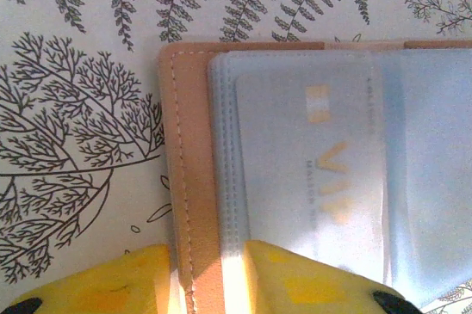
- Straight-line distance from the fingertips of the gripper to the card holder seen at [193, 187]: greater than 0.009 m?
- Yep
- Which way must the pale credit card seen at [309, 170] move to be centred horizontally in the photo, right or left?
- Left
